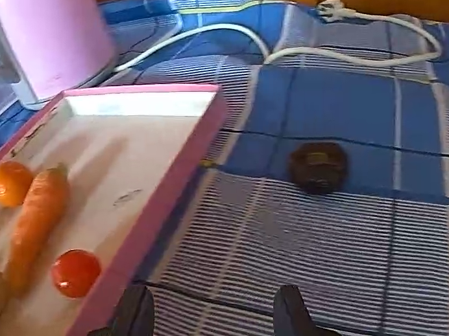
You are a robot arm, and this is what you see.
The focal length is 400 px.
Q1. How should the blue checked cloth at pixel (416, 288) be displaced, using the camera's left/right, up/down and forward/back directions, so that it sits where the dark round fruit at pixel (319, 165) is? I need it in centimetres. Count left and up and forward as positive.
A1. 4.2, 7.0, 6.1

Q2. Is the dark round fruit at pixel (319, 165) too big across to fit between gripper fingers set to 2 cm?
A2. Yes

